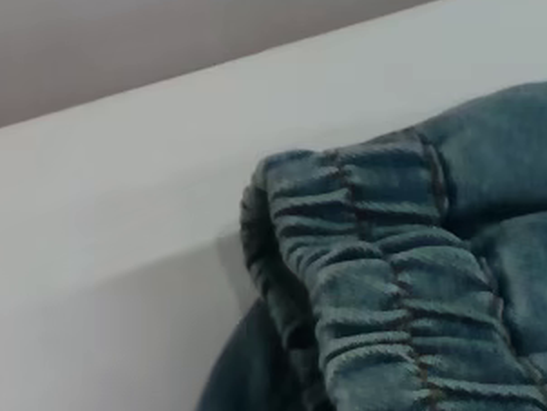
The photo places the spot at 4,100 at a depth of 0.325 m.
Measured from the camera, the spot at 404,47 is 0.340 m away.
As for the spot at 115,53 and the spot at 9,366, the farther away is the spot at 115,53.
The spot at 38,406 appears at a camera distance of 0.243 m.
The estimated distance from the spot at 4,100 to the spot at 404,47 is 0.121 m.
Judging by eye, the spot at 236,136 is 0.308 m from the camera.
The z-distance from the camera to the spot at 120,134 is 0.306 m.
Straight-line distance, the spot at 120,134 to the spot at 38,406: 0.091 m.
